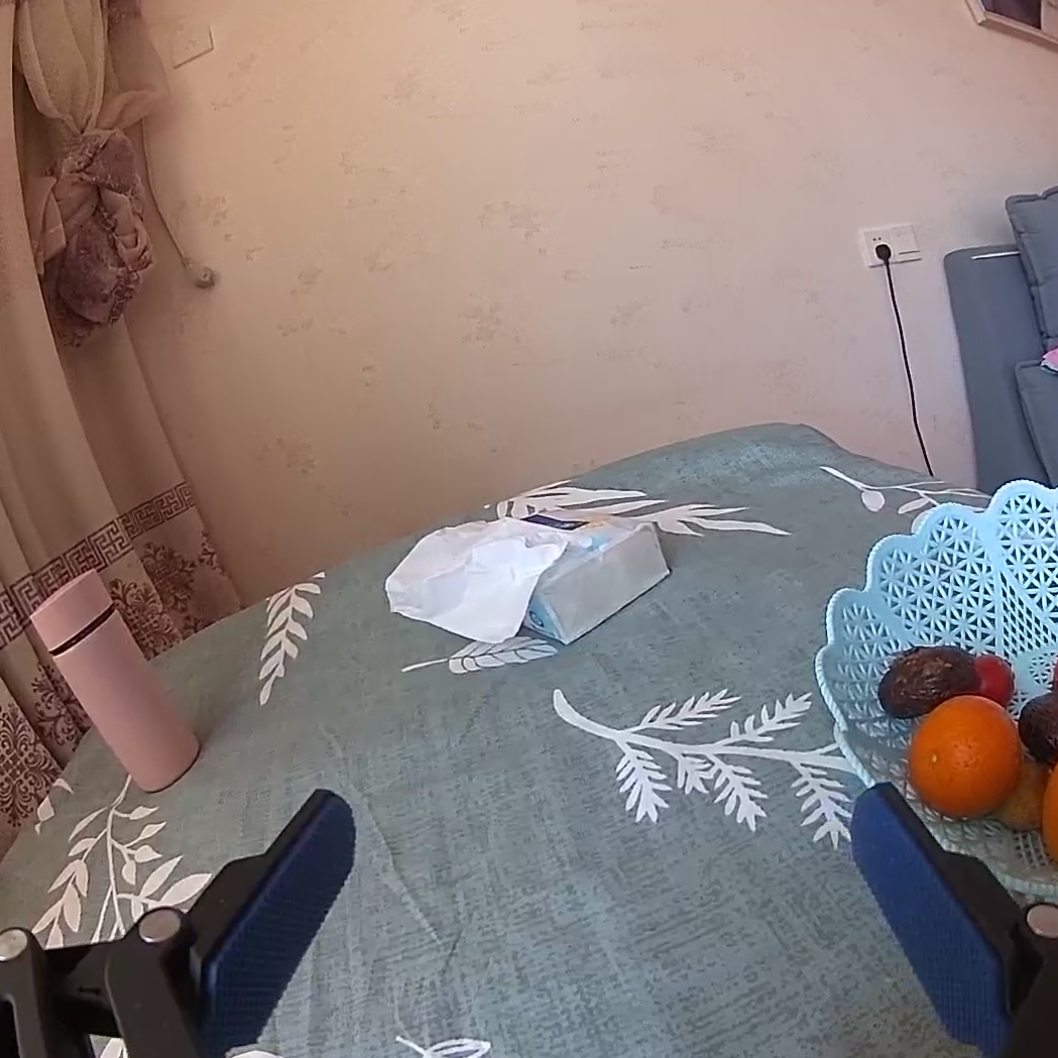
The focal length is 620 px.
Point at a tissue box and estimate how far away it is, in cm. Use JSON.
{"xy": [600, 580], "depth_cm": 37.6}
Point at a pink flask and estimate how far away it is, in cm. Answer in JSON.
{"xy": [116, 696], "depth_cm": 33.5}
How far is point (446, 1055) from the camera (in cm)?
16.6
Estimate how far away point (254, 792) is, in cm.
32.1
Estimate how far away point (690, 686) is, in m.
0.30
